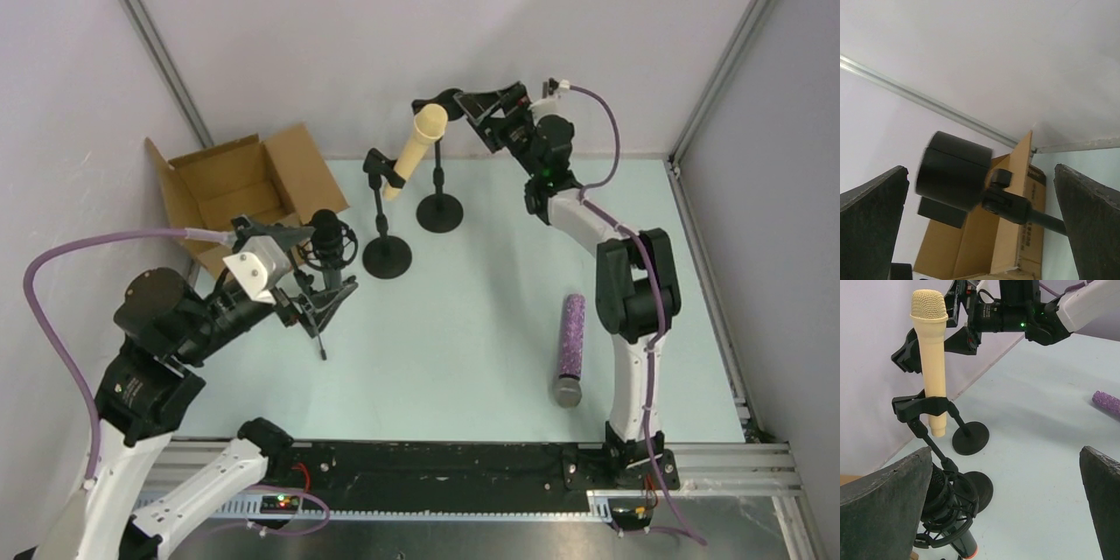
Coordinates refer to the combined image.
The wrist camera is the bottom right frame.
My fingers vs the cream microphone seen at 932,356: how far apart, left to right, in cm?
10.6 centimetres to the left.

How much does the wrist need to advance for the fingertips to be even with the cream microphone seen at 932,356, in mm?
222 millimetres.

